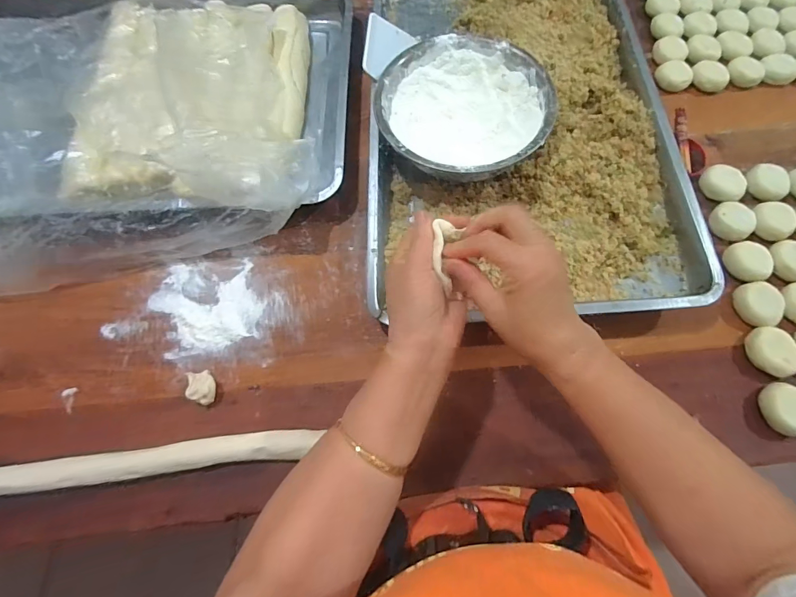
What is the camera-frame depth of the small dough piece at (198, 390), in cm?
44.8
